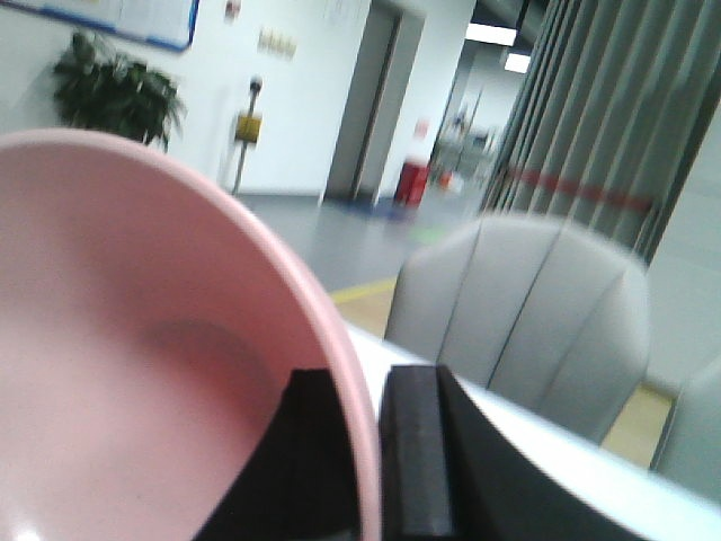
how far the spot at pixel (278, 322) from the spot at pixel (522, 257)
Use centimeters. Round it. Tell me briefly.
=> 106 centimeters
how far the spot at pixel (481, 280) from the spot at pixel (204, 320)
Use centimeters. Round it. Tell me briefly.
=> 103 centimeters
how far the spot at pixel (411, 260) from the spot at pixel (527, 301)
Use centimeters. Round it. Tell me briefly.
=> 25 centimeters
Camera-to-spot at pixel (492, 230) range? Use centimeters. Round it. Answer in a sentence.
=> It's about 114 centimeters away.
